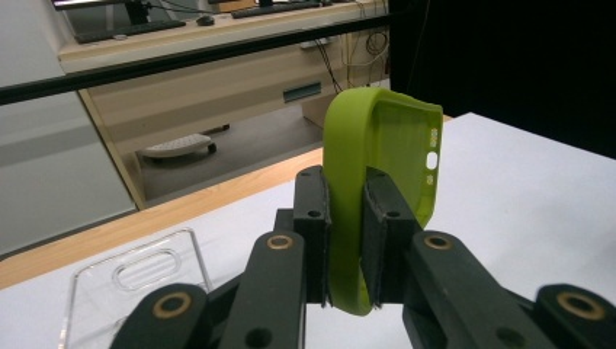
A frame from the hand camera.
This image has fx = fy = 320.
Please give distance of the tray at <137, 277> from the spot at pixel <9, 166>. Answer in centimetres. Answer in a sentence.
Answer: It's about 117.9 cm.
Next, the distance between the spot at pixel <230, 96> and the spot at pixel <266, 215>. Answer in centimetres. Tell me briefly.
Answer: Somewhere around 113.5 cm.
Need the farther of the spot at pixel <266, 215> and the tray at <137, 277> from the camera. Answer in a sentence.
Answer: The more distant is the spot at pixel <266, 215>.
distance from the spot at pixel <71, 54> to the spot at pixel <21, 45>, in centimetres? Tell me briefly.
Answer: Around 12.7 cm, point to point.
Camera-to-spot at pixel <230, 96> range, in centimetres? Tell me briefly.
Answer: Somewhere near 143.2 cm.
